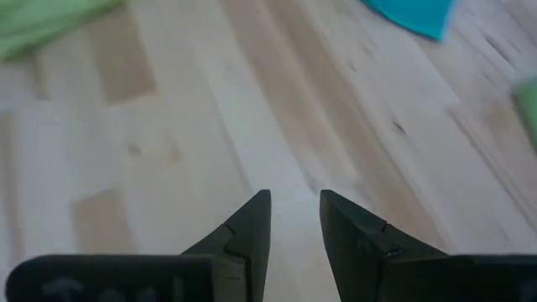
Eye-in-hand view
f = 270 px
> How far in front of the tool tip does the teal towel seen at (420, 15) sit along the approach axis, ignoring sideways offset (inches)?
9.2 in more.
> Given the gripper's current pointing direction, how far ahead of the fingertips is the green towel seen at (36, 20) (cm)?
Roughly 18.7 cm ahead of the tips.
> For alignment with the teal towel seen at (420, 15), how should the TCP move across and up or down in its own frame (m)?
Aligning the claw with the teal towel seen at (420, 15) in the gripper's frame takes 0.153 m right and 0.093 m up.
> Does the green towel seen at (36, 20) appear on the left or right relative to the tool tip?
The answer is left.
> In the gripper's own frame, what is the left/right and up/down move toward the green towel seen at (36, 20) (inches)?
Aligning the claw with the green towel seen at (36, 20) in the end effector's frame takes 9.2 in left and 3.3 in up.
